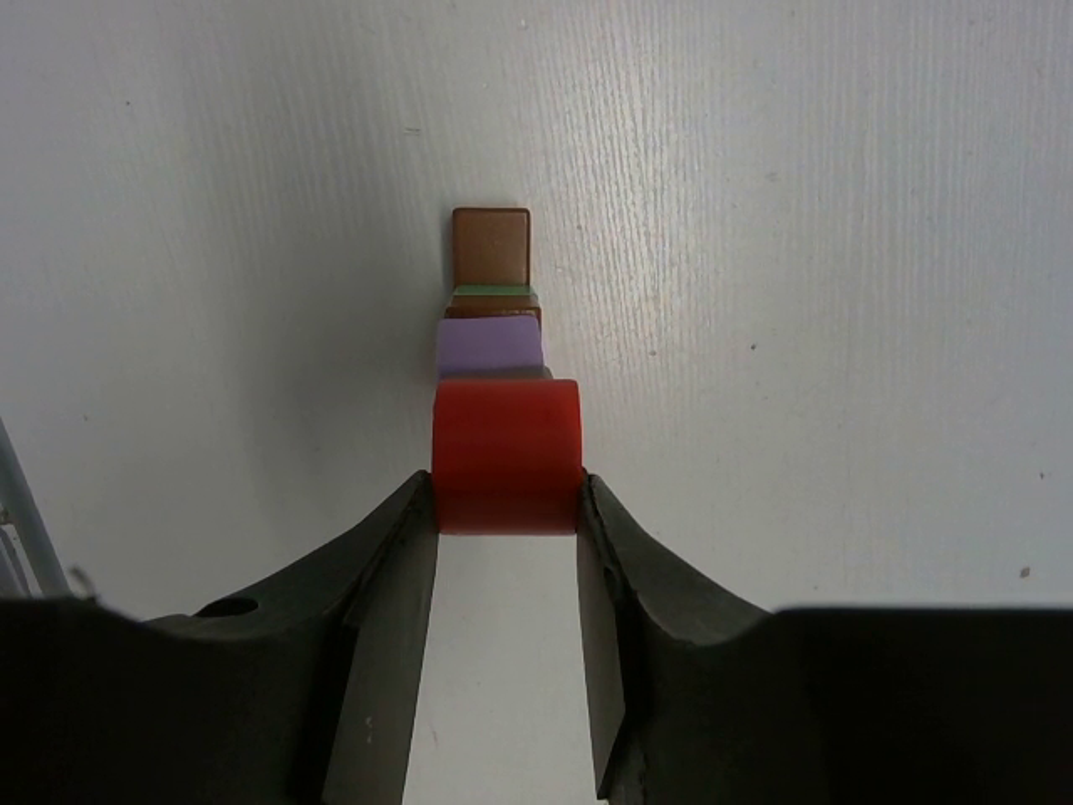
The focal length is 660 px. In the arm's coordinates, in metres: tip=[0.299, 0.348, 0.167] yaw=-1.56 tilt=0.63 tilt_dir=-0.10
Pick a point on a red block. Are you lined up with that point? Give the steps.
Red block: pixel (508, 473)
Going straight down, the gripper lands at: (509, 485)
Error right in the picture: about -0.001 m
Error up in the picture: about 0.006 m
Picture right, in the arm's axes = (cos(yaw), sin(yaw)) = (cos(-1.56), sin(-1.56)) = (0.011, -1.000)
Picture up, in the arm's axes = (-sin(yaw), cos(yaw)) = (1.000, 0.011)
Move = error right * picture right + error up * picture up = -0.001 * (0.011, -1.000) + 0.006 * (1.000, 0.011) = (0.006, 0.001) m
New position = tip + move = (0.299, 0.348) + (0.006, 0.001) = (0.305, 0.349) m
Length of the move = sqrt(0.006^2 + 0.001^2) = 0.006 m
Lined up (within 0.02 m)? 0.006 < 0.02, so yes
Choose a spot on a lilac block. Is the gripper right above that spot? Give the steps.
Lilac block: pixel (487, 344)
Going straight down, the gripper lands at: (509, 485)
Error right in the picture: about -0.005 m
Error up in the picture: about 0.024 m
Picture right, in the arm's axes = (cos(yaw), sin(yaw)) = (cos(-1.56), sin(-1.56)) = (0.011, -1.000)
Picture up, in the arm's axes = (-sin(yaw), cos(yaw)) = (1.000, 0.011)
Move = error right * picture right + error up * picture up = -0.005 * (0.011, -1.000) + 0.024 * (1.000, 0.011) = (0.024, 0.005) m
New position = tip + move = (0.299, 0.348) + (0.024, 0.005) = (0.323, 0.353) m
Length of the move = sqrt(0.024^2 + 0.005^2) = 0.025 m
Lined up (within 0.02 m)? 0.025 >= 0.02, so no
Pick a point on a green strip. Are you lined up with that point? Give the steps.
Green strip: pixel (463, 289)
Going straight down, the gripper lands at: (509, 485)
Error right in the picture: about -0.014 m
Error up in the picture: about 0.034 m
Picture right, in the arm's axes = (cos(yaw), sin(yaw)) = (cos(-1.56), sin(-1.56)) = (0.011, -1.000)
Picture up, in the arm's axes = (-sin(yaw), cos(yaw)) = (1.000, 0.011)
Move = error right * picture right + error up * picture up = -0.014 * (0.011, -1.000) + 0.034 * (1.000, 0.011) = (0.034, 0.014) m
New position = tip + move = (0.299, 0.348) + (0.034, 0.014) = (0.333, 0.362) m
Length of the move = sqrt(0.034^2 + 0.014^2) = 0.037 m
Lined up (within 0.02 m)? 0.037 >= 0.02, so no
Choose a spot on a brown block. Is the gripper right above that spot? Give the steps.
Brown block: pixel (490, 238)
Going straight down, the gripper lands at: (509, 485)
Error right in the picture: about -0.002 m
Error up in the picture: about 0.054 m
Picture right, in the arm's axes = (cos(yaw), sin(yaw)) = (cos(-1.56), sin(-1.56)) = (0.011, -1.000)
Picture up, in the arm's axes = (-sin(yaw), cos(yaw)) = (1.000, 0.011)
Move = error right * picture right + error up * picture up = -0.002 * (0.011, -1.000) + 0.054 * (1.000, 0.011) = (0.054, 0.003) m
New position = tip + move = (0.299, 0.348) + (0.054, 0.003) = (0.353, 0.351) m
Length of the move = sqrt(0.054^2 + 0.003^2) = 0.054 m
Lined up (within 0.02 m)? 0.054 >= 0.02, so no
